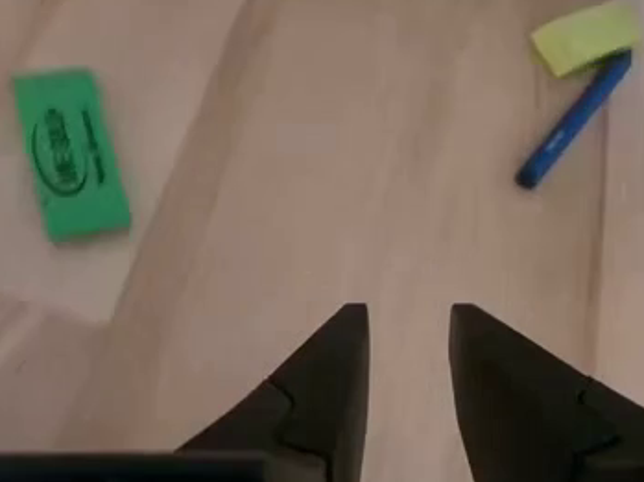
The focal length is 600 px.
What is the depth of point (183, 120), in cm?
17.0
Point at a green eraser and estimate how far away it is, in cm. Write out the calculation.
Pixel: (59, 108)
Edge pixels: (31, 162), (109, 142)
Size in the image = √((109 − 31)² + (162 − 142)²) = 81 px
Real size ≈ 1.9 cm
Distance = focal length × real size ÷ size in the image = 600 × 1.9 ÷ 81 = 14.1 cm
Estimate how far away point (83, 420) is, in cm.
13.6
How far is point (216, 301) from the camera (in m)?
0.156
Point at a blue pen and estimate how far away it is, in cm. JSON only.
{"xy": [536, 167], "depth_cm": 19.9}
